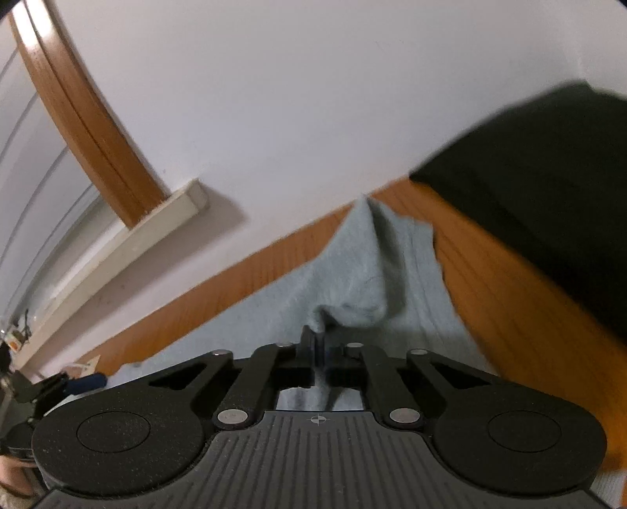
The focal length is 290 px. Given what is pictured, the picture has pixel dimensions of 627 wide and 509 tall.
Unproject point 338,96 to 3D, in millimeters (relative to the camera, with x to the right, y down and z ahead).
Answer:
(20, -176, 279)

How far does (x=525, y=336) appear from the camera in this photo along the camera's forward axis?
0.452 ft

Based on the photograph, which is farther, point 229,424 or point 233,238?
point 233,238

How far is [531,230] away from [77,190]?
50.1 cm

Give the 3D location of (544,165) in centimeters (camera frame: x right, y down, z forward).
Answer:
(21.8, -9.4, 21.3)

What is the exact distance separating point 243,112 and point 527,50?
376 mm

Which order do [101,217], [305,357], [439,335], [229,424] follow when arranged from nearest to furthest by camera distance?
1. [229,424]
2. [305,357]
3. [439,335]
4. [101,217]

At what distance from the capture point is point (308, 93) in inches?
10.73

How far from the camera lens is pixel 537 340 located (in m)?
0.13

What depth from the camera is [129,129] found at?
247mm

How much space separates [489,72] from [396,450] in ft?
1.39

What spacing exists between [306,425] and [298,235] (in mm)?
299

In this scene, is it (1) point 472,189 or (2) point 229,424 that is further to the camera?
(1) point 472,189

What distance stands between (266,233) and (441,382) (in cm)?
30.5

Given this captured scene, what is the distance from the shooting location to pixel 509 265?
0.18 meters

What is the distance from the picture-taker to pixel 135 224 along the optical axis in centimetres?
28.0

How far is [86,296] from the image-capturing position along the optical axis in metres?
0.29

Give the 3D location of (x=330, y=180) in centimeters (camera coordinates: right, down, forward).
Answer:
(1.1, -9.4, 33.1)

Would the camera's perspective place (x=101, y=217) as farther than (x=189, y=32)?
Yes

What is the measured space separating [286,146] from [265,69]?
0.292ft

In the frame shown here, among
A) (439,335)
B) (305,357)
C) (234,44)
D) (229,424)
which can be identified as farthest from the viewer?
(234,44)

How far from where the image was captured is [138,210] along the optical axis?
0.901ft

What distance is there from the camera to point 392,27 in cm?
24.2
